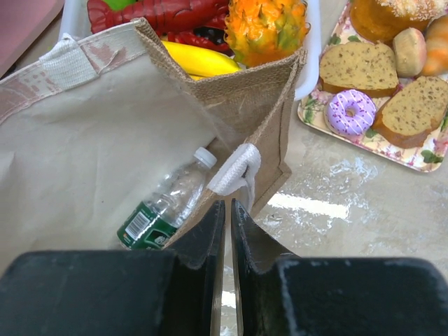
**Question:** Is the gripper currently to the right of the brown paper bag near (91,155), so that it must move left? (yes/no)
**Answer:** Yes

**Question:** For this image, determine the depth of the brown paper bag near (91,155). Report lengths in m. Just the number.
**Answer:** 0.316

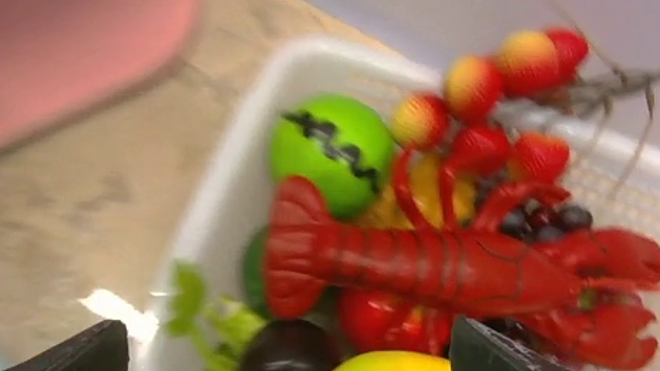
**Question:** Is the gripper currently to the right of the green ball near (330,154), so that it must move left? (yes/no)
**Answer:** No

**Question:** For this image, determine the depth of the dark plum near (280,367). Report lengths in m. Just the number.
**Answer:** 0.298

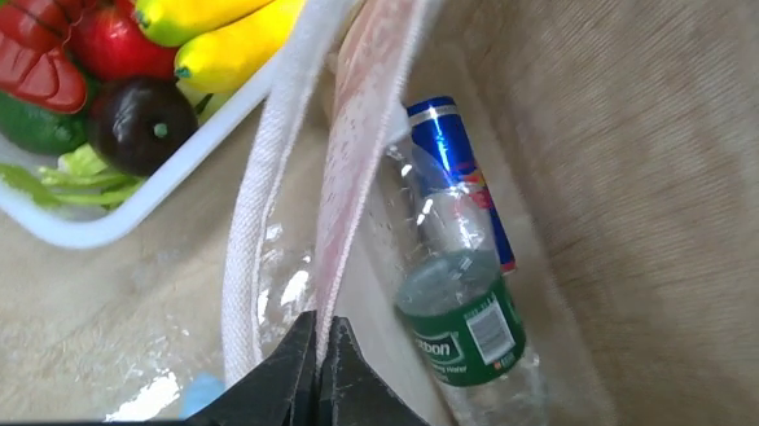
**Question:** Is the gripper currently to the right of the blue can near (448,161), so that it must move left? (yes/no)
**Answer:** No

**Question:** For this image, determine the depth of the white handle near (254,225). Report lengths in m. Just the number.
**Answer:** 0.148

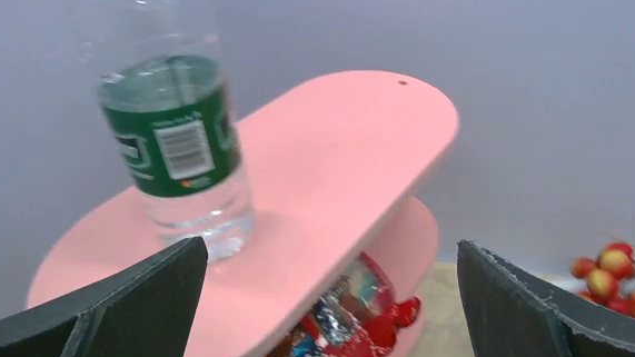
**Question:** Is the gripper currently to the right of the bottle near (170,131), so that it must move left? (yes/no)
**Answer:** Yes

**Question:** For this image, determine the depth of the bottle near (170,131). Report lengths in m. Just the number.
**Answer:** 0.213

